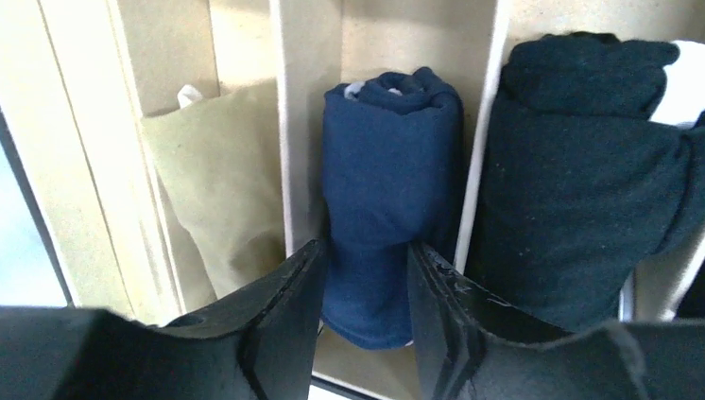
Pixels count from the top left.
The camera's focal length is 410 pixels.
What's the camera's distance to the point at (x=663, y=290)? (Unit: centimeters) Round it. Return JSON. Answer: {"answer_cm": 10}
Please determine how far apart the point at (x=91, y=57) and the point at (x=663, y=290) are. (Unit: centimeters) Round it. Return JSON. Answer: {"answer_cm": 19}
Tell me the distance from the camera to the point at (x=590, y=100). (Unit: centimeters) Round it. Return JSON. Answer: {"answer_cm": 8}
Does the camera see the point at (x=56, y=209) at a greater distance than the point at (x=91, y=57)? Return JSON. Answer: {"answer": true}
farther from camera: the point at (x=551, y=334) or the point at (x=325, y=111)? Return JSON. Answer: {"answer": "point at (x=325, y=111)"}
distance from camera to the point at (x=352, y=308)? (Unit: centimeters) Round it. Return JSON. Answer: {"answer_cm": 15}
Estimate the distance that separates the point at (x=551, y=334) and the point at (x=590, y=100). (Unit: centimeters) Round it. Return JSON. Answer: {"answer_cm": 5}
